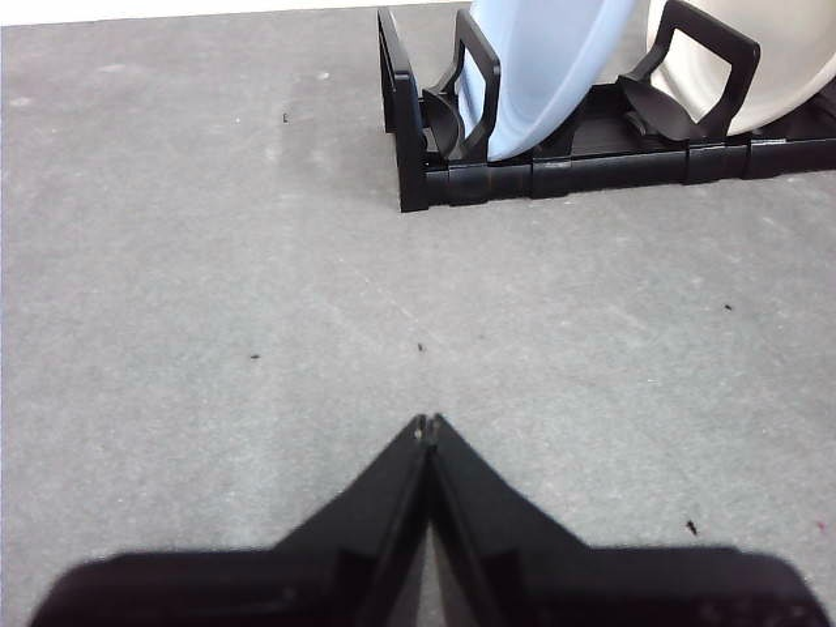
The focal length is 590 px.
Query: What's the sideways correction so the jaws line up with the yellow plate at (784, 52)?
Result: Maybe 20.9 cm to the right.
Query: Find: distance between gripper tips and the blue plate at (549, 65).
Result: Around 28.8 cm, I'd say.
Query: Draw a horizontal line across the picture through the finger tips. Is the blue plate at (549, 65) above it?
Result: Yes.
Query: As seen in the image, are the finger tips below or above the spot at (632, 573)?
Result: The finger tips appear above the spot at (632, 573) in the image.
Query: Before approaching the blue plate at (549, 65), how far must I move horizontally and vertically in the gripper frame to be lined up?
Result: It's 6.9 cm to the right and 8.5 cm up in the gripper's frame.
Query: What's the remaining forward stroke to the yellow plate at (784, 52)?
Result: 27.8 cm more.
